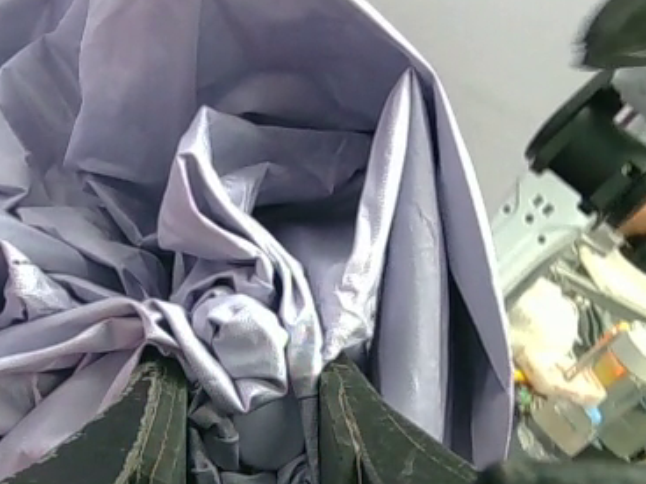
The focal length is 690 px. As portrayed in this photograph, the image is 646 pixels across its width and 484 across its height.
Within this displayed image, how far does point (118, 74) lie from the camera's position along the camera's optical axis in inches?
6.27

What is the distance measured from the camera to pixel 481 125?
77.7 cm

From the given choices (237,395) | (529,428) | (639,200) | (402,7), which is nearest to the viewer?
(237,395)

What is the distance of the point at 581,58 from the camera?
17.1cm

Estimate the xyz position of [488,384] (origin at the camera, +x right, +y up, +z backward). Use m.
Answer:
(0.038, -0.033, -0.161)

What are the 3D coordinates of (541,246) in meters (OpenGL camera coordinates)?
(0.164, -0.004, -0.535)

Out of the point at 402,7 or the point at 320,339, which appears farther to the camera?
the point at 402,7

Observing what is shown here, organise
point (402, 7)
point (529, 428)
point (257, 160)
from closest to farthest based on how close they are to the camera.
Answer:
point (257, 160)
point (402, 7)
point (529, 428)

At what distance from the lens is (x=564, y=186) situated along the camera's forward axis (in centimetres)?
53.1

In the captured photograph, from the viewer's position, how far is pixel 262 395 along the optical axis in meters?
0.124

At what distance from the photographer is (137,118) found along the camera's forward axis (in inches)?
6.38

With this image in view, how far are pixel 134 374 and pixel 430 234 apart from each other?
0.235 feet

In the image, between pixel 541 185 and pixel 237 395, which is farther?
pixel 541 185

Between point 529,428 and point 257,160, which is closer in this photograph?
point 257,160

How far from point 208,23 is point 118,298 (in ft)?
0.220

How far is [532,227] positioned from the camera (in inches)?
20.91

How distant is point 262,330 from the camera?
0.407 feet

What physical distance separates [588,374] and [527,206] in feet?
1.451

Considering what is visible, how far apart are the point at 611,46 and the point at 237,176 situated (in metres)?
0.093

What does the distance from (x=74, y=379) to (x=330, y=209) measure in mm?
68

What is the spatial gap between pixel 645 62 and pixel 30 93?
0.156 meters

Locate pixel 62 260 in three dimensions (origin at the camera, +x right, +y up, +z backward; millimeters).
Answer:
(-58, -4, -148)

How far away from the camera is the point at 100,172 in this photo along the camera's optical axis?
16.2cm
